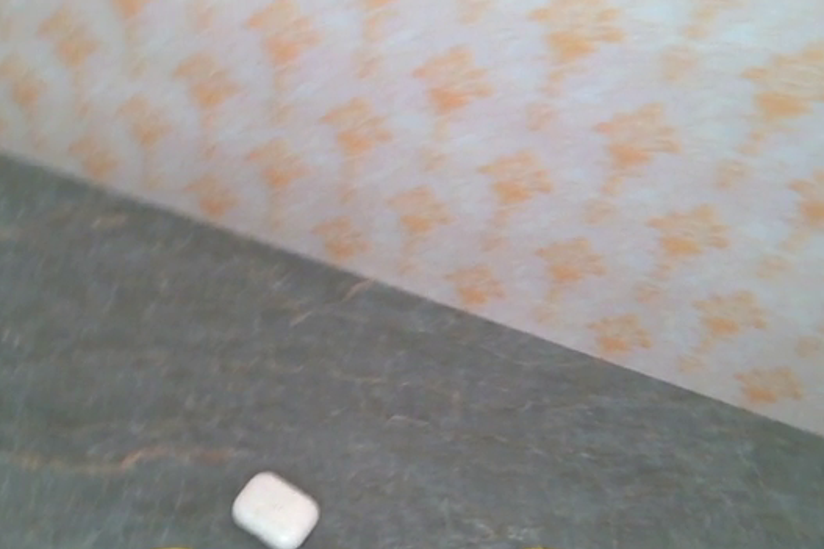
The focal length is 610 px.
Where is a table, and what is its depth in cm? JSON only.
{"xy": [38, 369], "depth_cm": 51.9}
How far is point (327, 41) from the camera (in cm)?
47.9
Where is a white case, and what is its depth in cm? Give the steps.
Location: (275, 510)
Opposite edges: (242, 490), (309, 534)
Apparent size = sqrt((309 - 242)^2 + (534 - 490)^2) = 80 px
True size ≈ 5.9 cm
Distance from the camera = focal length * true size / apparent size = 610 * 5.9 / 80 = 45.0 cm
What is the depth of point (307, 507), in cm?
45.0
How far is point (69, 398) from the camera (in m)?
0.505
